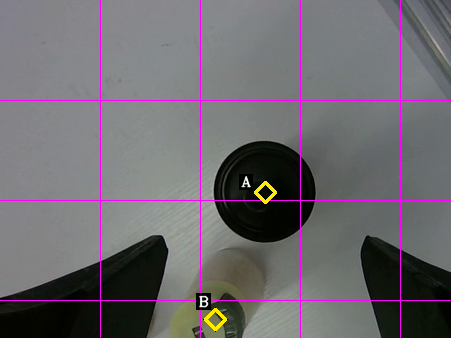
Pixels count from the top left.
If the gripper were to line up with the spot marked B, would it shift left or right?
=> Hmm, left.
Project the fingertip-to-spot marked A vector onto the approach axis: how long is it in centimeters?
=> 4.0 cm from the fingertips.
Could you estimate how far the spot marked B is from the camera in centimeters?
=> Its depth is about 20.0 cm.
